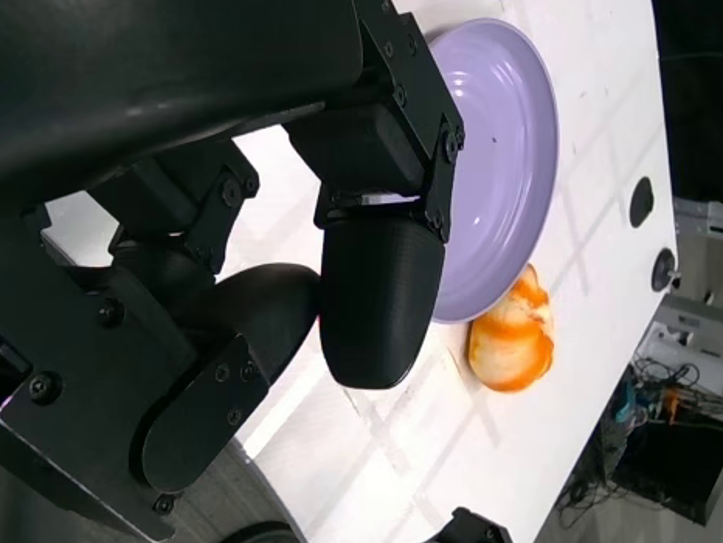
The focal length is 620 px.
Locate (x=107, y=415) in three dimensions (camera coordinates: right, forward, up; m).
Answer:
(-0.036, 0.089, -0.020)

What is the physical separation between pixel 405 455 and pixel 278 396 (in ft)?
0.486

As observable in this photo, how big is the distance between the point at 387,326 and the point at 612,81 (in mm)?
516

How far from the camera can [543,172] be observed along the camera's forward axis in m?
0.457

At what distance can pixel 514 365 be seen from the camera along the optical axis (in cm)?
46.2

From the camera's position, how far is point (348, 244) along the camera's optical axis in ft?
0.421

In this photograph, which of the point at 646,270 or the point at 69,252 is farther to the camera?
the point at 646,270

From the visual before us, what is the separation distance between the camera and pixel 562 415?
64.8 centimetres

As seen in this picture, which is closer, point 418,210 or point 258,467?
point 418,210

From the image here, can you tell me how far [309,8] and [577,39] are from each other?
0.473 meters

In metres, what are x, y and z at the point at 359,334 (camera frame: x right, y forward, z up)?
(0.000, 0.129, -0.013)

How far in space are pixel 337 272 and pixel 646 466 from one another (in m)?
2.647

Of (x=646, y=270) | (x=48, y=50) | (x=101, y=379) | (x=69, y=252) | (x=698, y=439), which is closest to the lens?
(x=48, y=50)

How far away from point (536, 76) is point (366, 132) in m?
0.339

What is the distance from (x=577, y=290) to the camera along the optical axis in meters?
0.603

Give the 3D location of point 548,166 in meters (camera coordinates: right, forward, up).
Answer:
(0.140, 0.455, 0.079)

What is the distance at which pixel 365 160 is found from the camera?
0.412 ft

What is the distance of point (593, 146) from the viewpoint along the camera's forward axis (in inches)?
21.91

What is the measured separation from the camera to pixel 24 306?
0.076 m

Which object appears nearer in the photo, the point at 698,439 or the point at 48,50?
the point at 48,50

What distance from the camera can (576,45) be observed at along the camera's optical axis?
494 millimetres

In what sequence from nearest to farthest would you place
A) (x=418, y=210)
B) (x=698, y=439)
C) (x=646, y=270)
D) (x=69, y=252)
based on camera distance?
(x=418, y=210) → (x=69, y=252) → (x=646, y=270) → (x=698, y=439)

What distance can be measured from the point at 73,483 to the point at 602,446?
1.490 m
